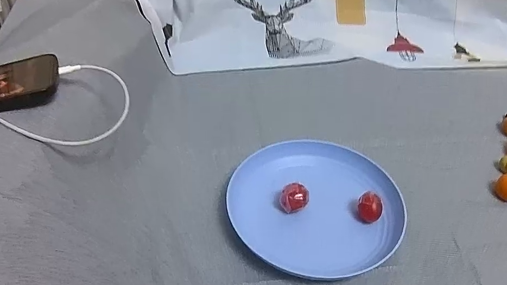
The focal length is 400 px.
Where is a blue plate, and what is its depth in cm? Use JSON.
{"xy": [321, 242], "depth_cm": 42.1}
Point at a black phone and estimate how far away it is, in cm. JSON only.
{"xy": [25, 82], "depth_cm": 31.7}
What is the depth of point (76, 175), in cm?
32.8
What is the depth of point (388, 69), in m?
0.666
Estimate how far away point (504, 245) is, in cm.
42.2
